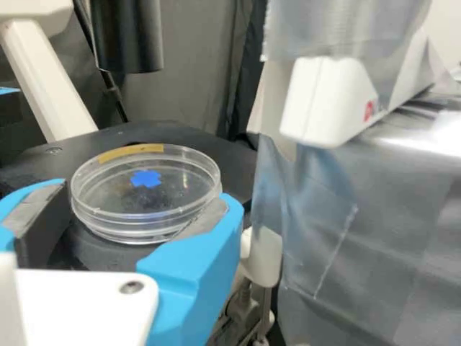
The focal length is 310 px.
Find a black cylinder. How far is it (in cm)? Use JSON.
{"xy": [127, 25], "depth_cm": 19.3}
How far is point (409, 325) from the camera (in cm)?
10.7
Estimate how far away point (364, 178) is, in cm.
10.6
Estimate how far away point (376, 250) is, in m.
0.110
